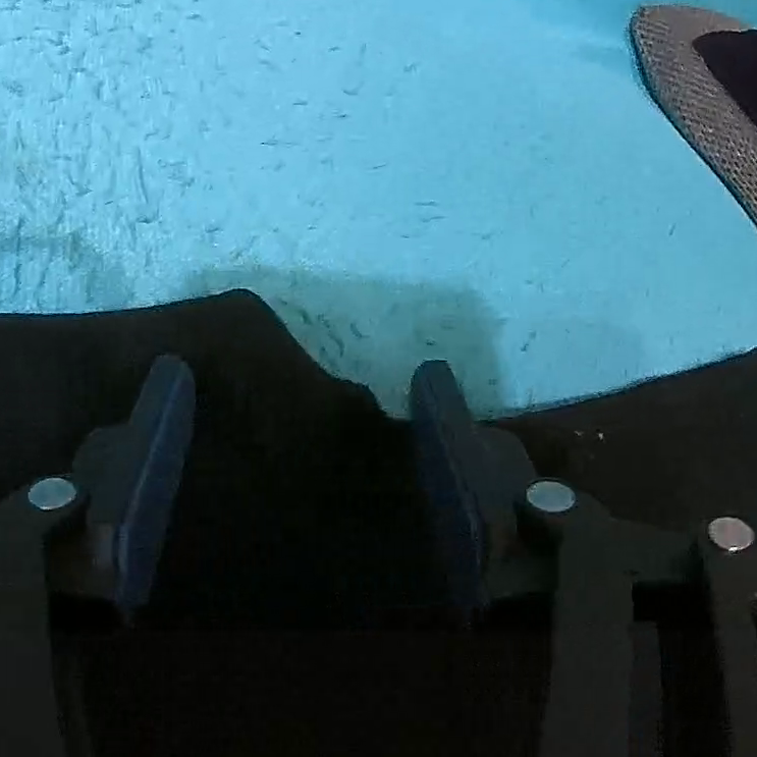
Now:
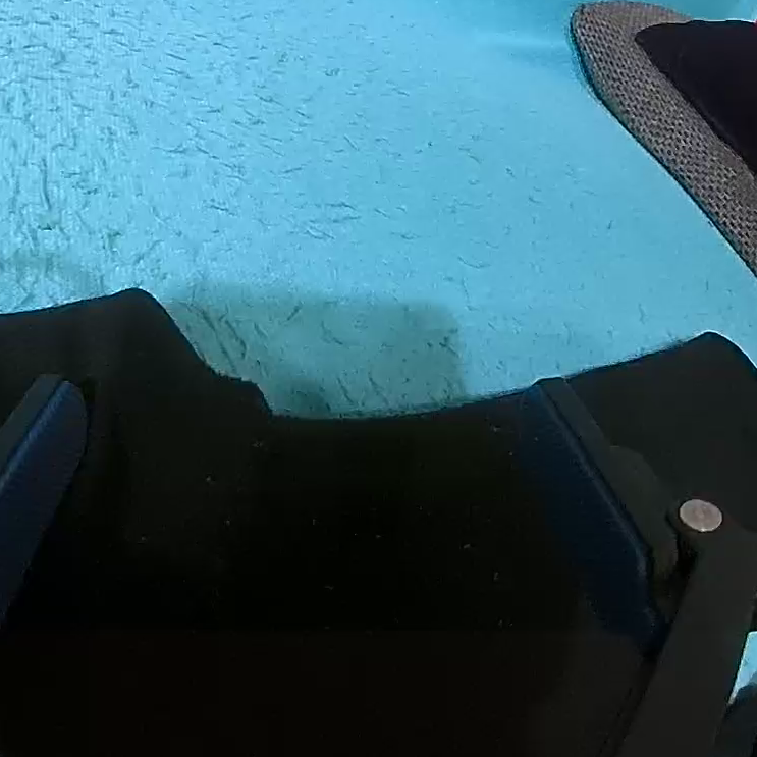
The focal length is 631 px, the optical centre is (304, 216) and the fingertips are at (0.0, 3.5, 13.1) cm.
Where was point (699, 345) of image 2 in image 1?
[750, 359]
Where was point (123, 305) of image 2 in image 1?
[233, 303]
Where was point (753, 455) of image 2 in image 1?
out of view
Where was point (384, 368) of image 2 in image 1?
[471, 369]
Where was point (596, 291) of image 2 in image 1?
[658, 299]
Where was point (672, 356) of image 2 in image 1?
[725, 368]
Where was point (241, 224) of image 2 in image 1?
[334, 221]
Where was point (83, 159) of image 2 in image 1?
[177, 149]
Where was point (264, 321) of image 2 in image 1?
[359, 320]
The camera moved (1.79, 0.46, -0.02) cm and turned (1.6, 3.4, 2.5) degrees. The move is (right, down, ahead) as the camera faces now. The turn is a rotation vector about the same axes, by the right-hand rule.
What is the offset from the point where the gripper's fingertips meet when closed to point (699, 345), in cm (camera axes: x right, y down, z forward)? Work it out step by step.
In image 1: (750, 359)
Lens distortion: too large to triangulate
Estimated depth ≈ 28.4 cm
Right of the camera ≈ 21.1 cm
Down from the camera ≈ 6.9 cm
Offset = (right, down, depth) - fingertips = (21.1, 6.9, 28.4) - (0.0, 3.5, 13.1) = (21.1, 3.4, 15.3) cm
Is that point where the fingertips would close? no
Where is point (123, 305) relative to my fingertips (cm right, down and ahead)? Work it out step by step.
In image 1: (233, 303)
Lens distortion: small
Corrected for the turn = (233, 303) rotated by (-1.6, -3.4, -2.5) degrees = (199, 326)
Disparity in x = 199 - 123 = 76 px
Pixels from centre = 199 - 304 = -105 px
Depth = (focal length · move right - pixels from centre · move ahead) / disparity = (631 · 1.79 - (-105) · (-0.02)) / 76 = (1129.49 - 2.1) / 76 = 1127.39 / 76 = 14.8 cm
Right of the camera ≈ -4.4 cm
Down from the camera ≈ 2.2 cm
Offset = (right, down, depth) - fingertips = (-4.4, 2.2, 14.8) - (0.0, 3.5, 13.1) = (-4.4, -1.3, 1.7) cm
Is that point where the fingertips would close? no
